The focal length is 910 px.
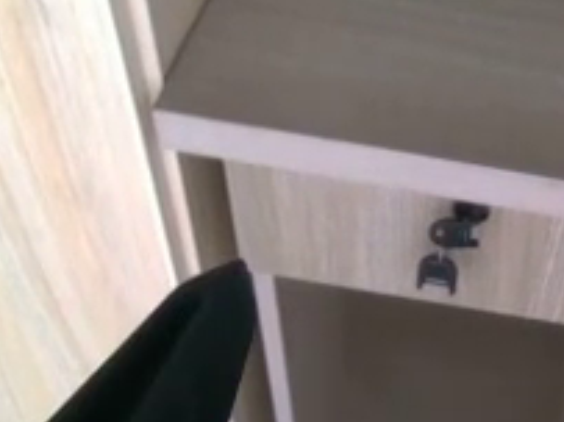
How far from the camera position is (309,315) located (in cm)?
80.6

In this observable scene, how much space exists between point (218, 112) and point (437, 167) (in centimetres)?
12.2

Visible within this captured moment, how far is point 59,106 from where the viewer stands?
21.48 inches

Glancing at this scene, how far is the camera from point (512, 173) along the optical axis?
48.8 centimetres

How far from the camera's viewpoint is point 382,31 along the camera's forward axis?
572mm

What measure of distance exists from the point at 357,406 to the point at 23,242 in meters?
0.518

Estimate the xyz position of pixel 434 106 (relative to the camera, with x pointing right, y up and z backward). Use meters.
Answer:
(0.087, 0.060, -0.525)

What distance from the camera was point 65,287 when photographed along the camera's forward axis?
671mm

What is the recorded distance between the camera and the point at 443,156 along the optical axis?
1.628ft

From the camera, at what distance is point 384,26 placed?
573 millimetres

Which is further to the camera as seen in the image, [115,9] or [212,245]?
[212,245]

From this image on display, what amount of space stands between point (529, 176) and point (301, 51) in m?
0.158

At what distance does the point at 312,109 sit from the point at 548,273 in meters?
0.180

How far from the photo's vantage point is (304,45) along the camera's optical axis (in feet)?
1.842

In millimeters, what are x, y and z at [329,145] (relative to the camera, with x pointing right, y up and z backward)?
(27, 35, -509)

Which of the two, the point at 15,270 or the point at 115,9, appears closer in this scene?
the point at 115,9

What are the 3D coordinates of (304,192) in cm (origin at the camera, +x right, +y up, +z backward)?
(1.5, 1.0, -55.9)

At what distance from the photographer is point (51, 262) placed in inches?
25.72

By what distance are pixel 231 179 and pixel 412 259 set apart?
4.70 inches

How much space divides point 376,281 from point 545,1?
216 mm
